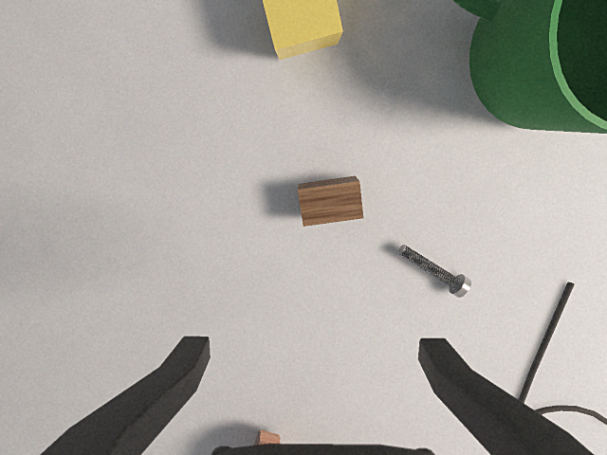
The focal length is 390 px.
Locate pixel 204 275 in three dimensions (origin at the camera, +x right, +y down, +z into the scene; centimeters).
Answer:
(-6.9, 3.3, 27.4)

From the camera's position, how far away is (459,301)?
278 millimetres

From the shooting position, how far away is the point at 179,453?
0.32 meters

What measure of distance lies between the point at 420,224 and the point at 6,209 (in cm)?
27.8

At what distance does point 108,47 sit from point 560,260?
0.32 m

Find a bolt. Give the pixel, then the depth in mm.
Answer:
(438, 272), 260 mm

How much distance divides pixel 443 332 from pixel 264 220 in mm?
153

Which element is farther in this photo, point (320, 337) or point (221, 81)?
point (320, 337)

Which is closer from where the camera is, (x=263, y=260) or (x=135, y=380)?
(x=263, y=260)

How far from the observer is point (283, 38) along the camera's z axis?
200 millimetres

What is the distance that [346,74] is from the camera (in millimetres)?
238

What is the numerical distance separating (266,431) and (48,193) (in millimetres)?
230

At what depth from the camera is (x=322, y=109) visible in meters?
0.24

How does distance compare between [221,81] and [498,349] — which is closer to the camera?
[221,81]

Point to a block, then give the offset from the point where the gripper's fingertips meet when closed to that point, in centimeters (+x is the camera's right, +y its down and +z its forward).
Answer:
[330, 201], offset (1.2, -5.9, 9.5)

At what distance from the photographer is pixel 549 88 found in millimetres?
170

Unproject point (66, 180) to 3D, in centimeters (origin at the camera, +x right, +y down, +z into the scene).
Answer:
(-15.5, -3.1, 25.7)

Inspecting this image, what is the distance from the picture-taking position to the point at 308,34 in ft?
0.66

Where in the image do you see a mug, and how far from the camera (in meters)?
(532, 66), 0.174 meters

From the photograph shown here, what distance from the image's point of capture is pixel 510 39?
0.614 feet
